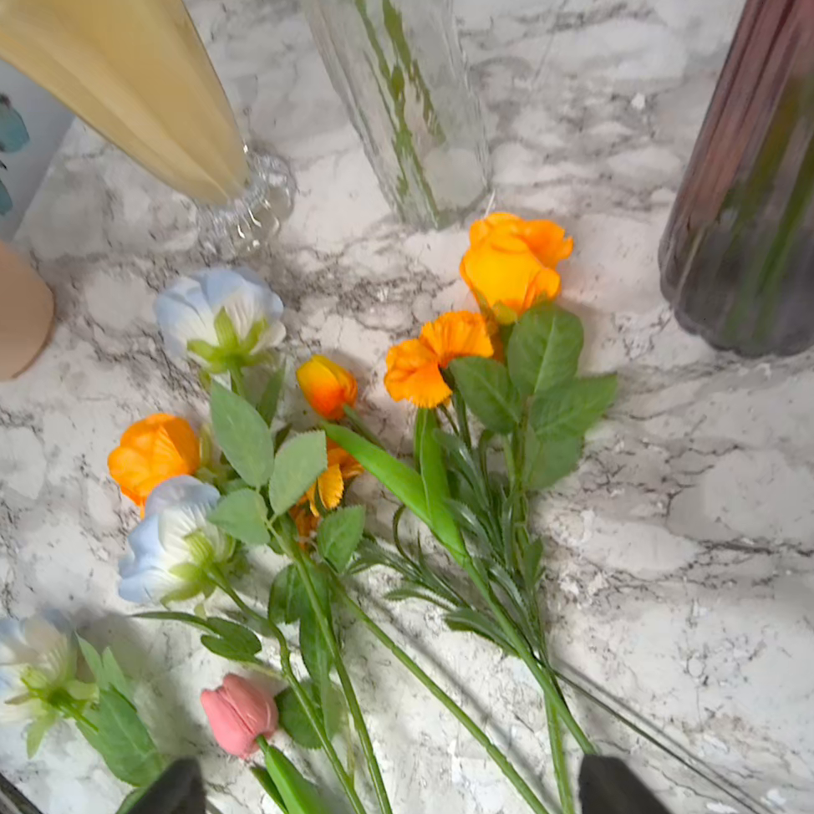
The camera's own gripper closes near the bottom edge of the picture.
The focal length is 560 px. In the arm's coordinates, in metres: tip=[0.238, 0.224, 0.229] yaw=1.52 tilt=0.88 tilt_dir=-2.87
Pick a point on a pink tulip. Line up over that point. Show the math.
Pink tulip: pixel (243, 718)
Where the gripper would land: (535, 734)
Offset right in the image ≈ -0.157 m
Offset up in the image ≈ 0.004 m
Image right, in the arm's axes = (cos(yaw), sin(yaw)) = (cos(1.52), sin(1.52)) = (0.051, 0.999)
Image up, in the arm's axes = (-sin(yaw), cos(yaw)) = (-0.999, 0.051)
Move = offset right × image right + offset up × image up = -0.157 × (0.051, 0.999) + 0.004 × (-0.999, 0.051) = (-0.012, -0.157) m
Target = tip + move = (0.238, 0.224) + (-0.012, -0.157) = (0.226, 0.067) m
Distance to move = √((-0.012)² + (-0.157)²) = 0.157 m
Lined up already (within 0.02 m)? 0.157 ≥ 0.02, so no
